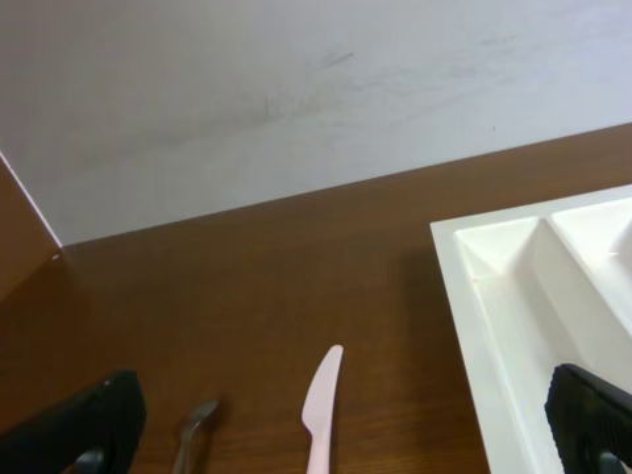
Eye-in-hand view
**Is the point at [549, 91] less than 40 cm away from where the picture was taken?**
no

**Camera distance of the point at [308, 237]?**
51.1 cm

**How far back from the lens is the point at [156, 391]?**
36.1 cm

